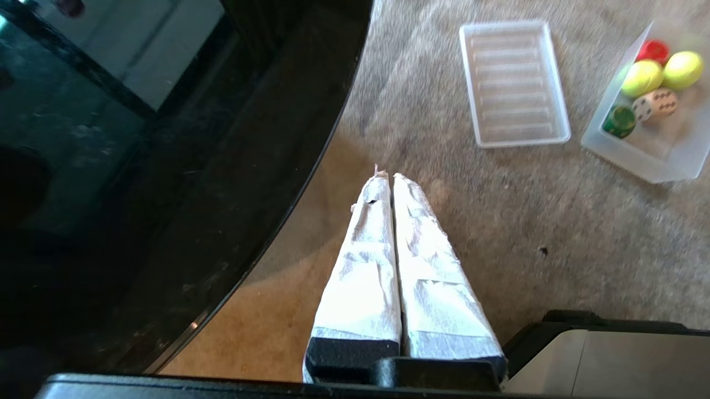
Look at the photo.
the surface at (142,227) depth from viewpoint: 10 in.
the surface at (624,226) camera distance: 27 in.
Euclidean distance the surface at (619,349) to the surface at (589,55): 25 in.
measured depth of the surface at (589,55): 30 in.
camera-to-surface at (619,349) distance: 16 in.
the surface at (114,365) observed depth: 9 in.
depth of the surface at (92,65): 11 in.
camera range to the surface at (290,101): 10 in.
